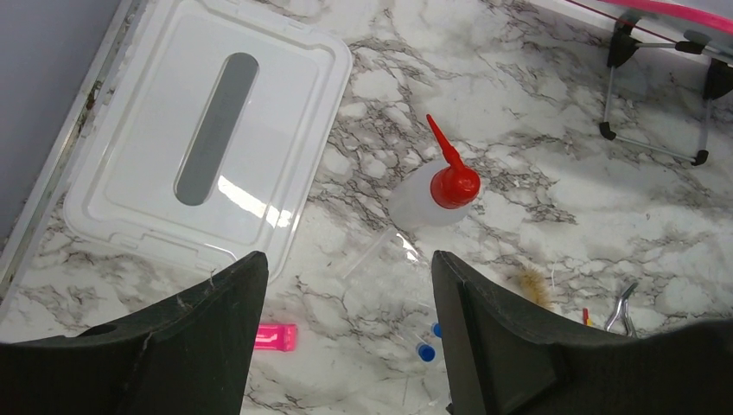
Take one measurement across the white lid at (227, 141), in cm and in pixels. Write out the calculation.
Physical span ~ 21.2 cm
Opposite edges: (111, 101), (314, 172)
Span in the image = sqrt((314 - 111)**2 + (172 - 101)**2) = 215 px
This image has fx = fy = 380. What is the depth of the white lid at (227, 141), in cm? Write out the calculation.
Distance from the camera = focal length * physical span / span in the image = 380 * 21.2 / 215 = 37.5 cm
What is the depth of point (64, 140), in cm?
38.3
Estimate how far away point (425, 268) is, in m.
0.415
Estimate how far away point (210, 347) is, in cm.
9.1
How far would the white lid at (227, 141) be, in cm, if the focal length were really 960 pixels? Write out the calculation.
Distance from the camera = focal length * physical span / span in the image = 960 * 21.2 / 215 = 94.7 cm
